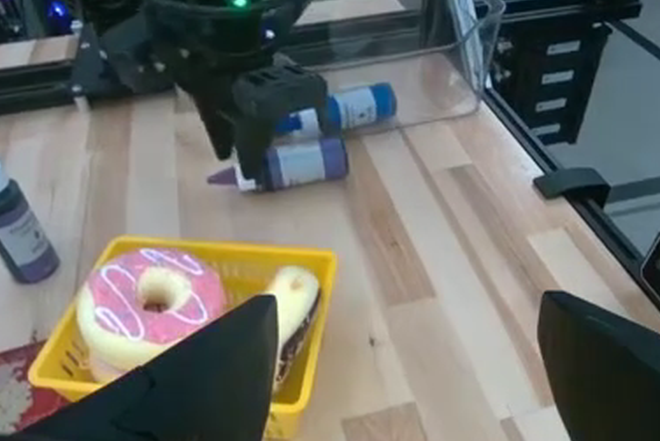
Input: If the robot grabbed the pink-iced donut when it meant to grab the small purple bottle at (2, 213), did it err to the right or left?
Output: right
Input: Does the pink-iced donut come before or after the image centre in a left-to-right scan?
Output: before
Input: Which way should the gripper move sideways to back away from the small purple bottle at (2, 213), left or right, from the camera's view?
Output: right
Input: In top-left-origin pixel coordinates, would checking whether the y of the small purple bottle at (2, 213) exceeds the y of the pink-iced donut return true?
Output: no
